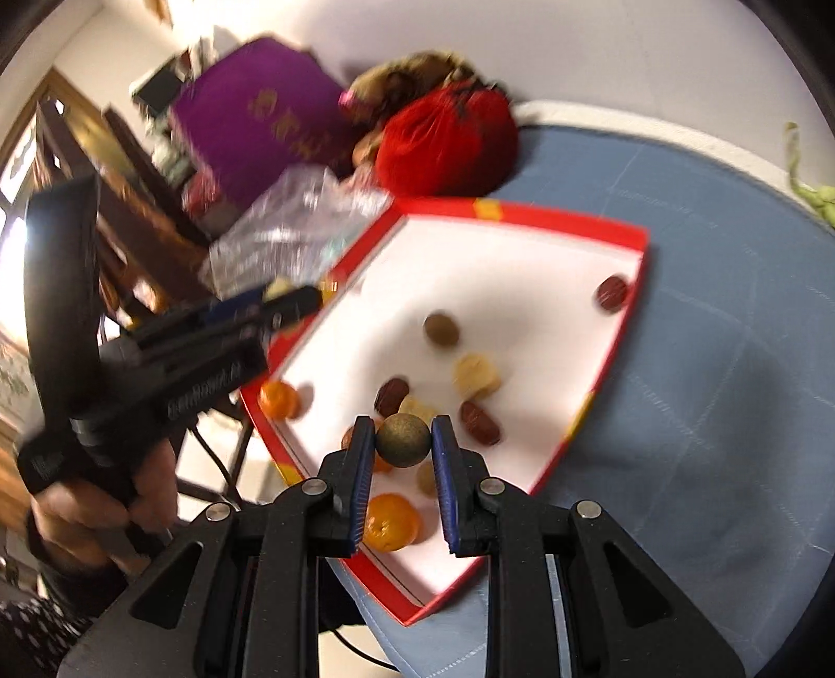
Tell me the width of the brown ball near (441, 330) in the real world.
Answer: roughly 0.021 m
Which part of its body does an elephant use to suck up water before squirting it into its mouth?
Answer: An elephant uses its trunk to suck up water.
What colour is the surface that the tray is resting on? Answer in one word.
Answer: Blue
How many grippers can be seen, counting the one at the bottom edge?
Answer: Two grippers
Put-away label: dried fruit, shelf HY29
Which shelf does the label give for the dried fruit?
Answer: Shelf HY29
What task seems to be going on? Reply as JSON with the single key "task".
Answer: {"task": "picking up small round items from a tray with a gripper"}
